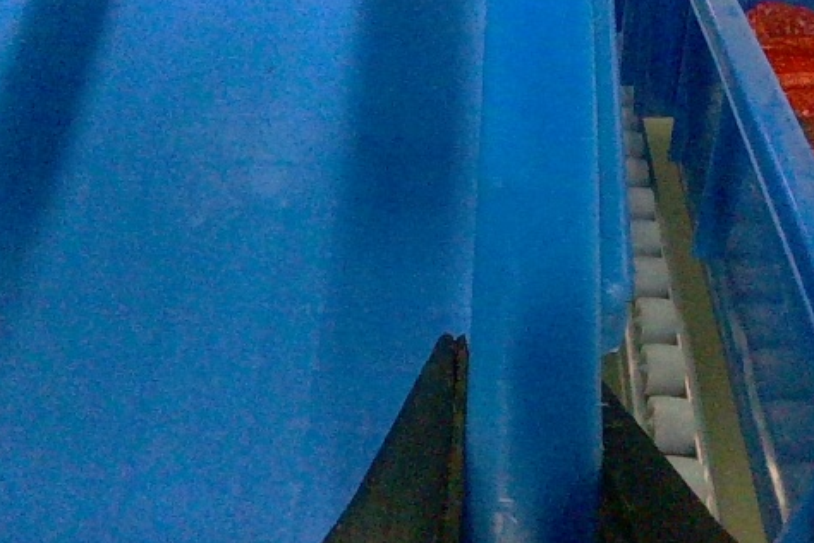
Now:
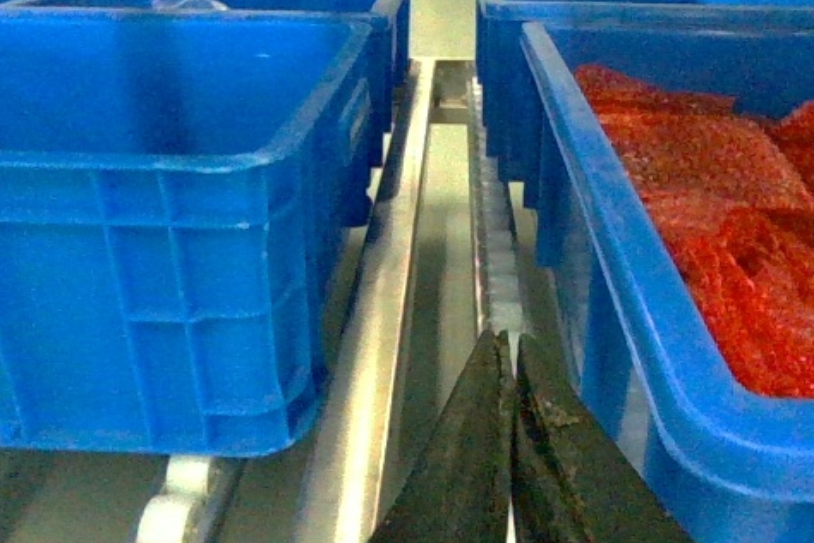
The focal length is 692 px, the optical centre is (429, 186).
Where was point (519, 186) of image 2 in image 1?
[662, 126]
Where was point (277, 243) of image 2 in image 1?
hidden
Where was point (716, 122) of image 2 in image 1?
out of view
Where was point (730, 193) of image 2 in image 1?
out of view
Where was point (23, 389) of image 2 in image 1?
hidden
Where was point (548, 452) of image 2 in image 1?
on the gripper
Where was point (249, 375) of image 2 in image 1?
hidden
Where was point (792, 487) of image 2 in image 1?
out of view
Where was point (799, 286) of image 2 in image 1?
out of view
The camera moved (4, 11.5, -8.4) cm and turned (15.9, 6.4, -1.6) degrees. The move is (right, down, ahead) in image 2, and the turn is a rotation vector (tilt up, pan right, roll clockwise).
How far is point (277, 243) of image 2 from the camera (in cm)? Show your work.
Same point in image 1: hidden, so can't triangulate
Depth: about 30.6 cm
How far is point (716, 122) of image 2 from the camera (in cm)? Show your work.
Same point in image 1: out of view, so can't triangulate
Depth: about 52.7 cm
